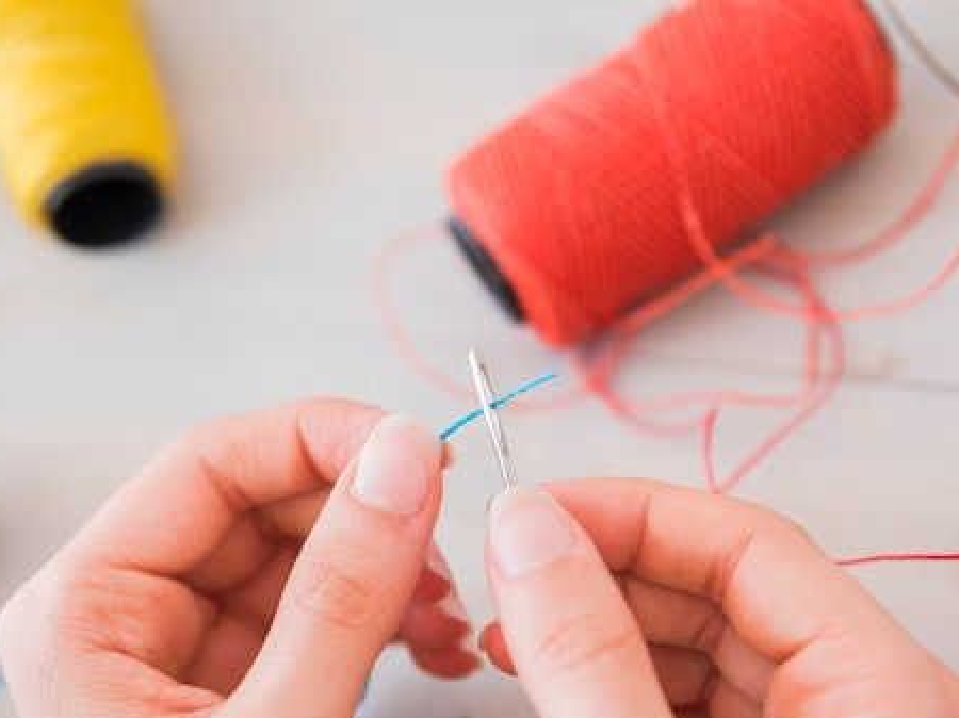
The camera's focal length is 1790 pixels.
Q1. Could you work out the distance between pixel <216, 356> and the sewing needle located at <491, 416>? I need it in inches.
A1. 4.6 in

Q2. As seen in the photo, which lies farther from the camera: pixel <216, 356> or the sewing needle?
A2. pixel <216, 356>

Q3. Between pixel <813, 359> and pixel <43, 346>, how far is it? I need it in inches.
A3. 6.9 in

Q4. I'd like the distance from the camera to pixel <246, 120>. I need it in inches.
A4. 17.3 in

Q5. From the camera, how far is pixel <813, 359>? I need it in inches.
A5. 15.3 in

